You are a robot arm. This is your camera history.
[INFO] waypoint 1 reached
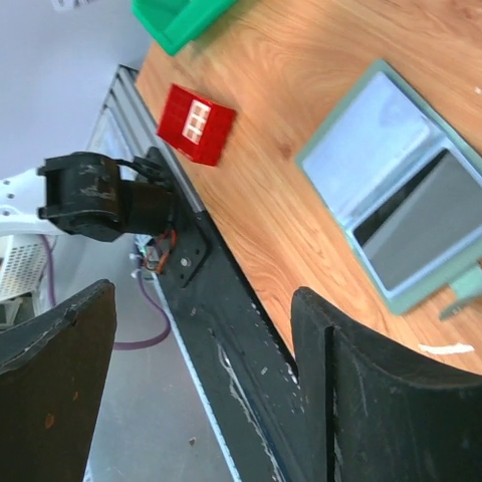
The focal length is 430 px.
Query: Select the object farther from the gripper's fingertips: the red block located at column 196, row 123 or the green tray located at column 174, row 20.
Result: The green tray.
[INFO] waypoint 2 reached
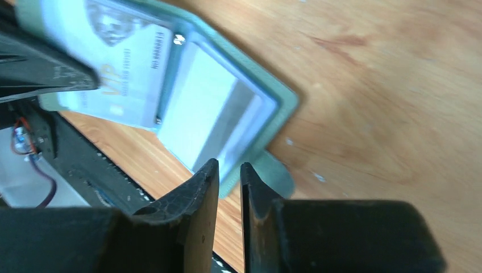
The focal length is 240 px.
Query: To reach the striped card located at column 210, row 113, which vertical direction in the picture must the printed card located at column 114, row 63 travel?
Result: Down.
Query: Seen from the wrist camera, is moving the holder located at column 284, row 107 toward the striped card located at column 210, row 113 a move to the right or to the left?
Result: Left.
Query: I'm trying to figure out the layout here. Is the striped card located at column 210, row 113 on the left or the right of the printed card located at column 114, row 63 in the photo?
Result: Right.
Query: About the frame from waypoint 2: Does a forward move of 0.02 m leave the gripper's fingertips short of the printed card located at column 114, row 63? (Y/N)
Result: Y.
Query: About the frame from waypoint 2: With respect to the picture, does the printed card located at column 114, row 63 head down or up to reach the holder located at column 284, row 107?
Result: Down.
